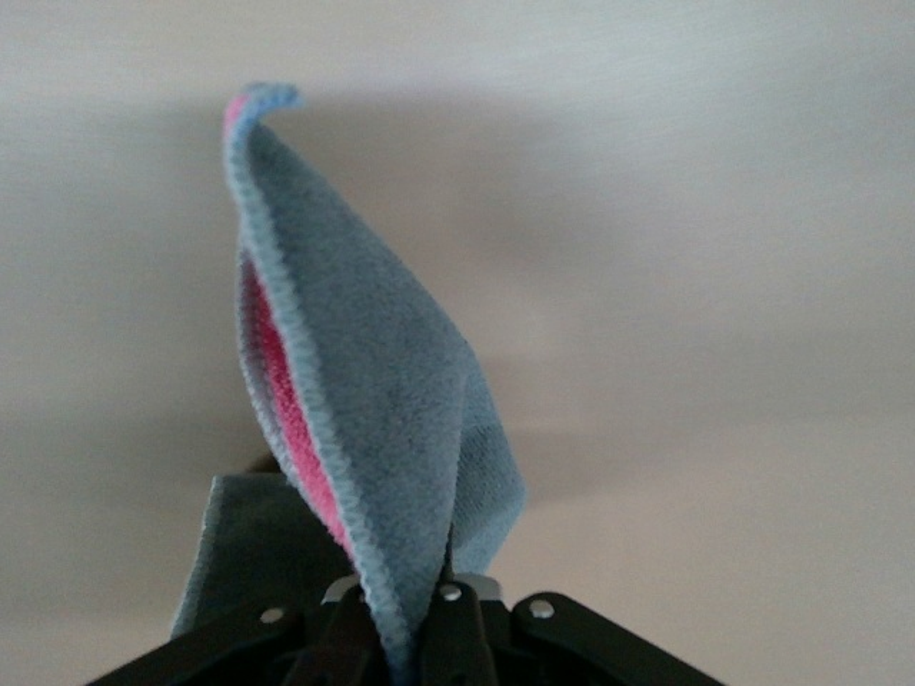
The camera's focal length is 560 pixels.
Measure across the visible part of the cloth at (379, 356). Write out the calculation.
Physical size ≈ 5.7 cm
Edges: (259, 420), (449, 320)
Size in the image = √((449 - 259)² + (420 - 320)²) = 215 px
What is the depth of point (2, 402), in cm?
24.0
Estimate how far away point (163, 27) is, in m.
0.184
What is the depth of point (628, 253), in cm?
21.2
